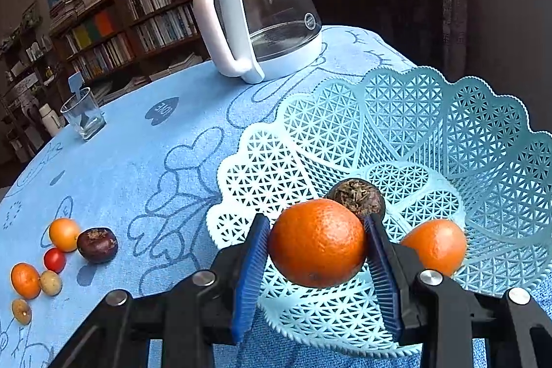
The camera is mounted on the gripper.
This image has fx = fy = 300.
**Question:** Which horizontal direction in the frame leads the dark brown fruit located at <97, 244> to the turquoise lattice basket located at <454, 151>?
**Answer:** right

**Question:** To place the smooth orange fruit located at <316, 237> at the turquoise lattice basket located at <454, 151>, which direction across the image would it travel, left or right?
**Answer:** right

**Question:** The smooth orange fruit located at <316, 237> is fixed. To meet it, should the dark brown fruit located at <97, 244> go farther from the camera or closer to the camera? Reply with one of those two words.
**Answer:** closer

